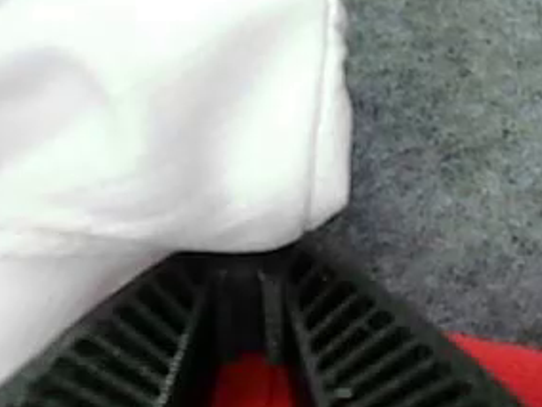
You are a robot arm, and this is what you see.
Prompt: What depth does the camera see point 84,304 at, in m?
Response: Approx. 0.116 meters.

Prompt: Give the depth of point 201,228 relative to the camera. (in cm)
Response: Approx. 10.5 centimeters.

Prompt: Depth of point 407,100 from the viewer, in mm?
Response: Approx. 143 millimeters.

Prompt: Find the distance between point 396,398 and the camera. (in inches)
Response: Approx. 3.8 inches.

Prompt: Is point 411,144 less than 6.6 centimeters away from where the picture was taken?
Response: No.

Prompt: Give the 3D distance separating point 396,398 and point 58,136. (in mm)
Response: Approx. 49 millimeters.

